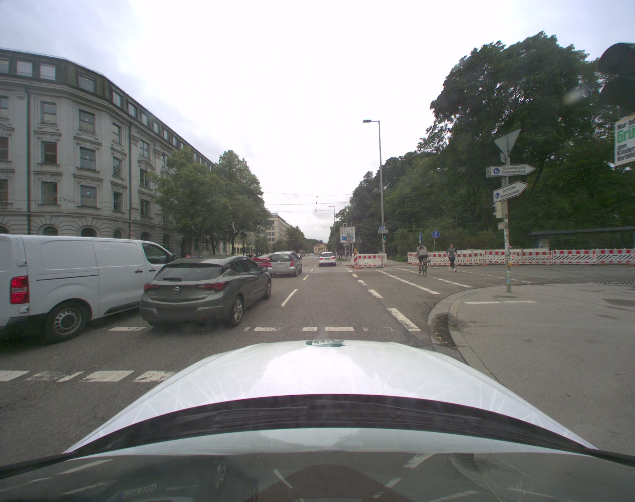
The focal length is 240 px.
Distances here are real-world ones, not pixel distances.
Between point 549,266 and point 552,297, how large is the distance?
12876 mm

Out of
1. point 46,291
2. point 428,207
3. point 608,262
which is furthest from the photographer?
point 428,207

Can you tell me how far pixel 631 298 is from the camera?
6.50m

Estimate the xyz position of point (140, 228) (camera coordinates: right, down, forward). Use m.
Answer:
(-24.76, -2.85, 32.39)

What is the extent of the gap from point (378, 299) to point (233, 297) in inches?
172

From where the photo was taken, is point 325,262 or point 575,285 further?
point 325,262

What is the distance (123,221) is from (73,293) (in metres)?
32.7

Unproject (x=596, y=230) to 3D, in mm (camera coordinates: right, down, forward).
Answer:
(23161, -1626, 20054)

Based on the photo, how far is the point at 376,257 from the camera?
1954 cm

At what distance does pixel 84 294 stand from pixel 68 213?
30807 mm

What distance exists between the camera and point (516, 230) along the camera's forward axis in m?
24.8

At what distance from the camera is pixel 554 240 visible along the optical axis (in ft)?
78.7

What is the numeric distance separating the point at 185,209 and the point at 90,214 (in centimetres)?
1000

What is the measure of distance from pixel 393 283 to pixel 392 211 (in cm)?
3035

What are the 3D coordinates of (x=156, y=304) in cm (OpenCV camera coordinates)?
(-275, 90, 394)

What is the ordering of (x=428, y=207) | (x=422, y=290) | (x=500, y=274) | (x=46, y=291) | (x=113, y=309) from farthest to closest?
1. (x=428, y=207)
2. (x=500, y=274)
3. (x=422, y=290)
4. (x=113, y=309)
5. (x=46, y=291)

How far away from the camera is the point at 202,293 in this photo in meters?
4.00

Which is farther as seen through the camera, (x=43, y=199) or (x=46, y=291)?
(x=43, y=199)

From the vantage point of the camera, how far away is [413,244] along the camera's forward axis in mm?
29056

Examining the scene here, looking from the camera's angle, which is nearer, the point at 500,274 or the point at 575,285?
the point at 575,285

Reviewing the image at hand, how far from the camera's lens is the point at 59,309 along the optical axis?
4.03 meters

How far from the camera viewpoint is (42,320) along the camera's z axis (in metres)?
3.81

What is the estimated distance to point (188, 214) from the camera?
103 ft
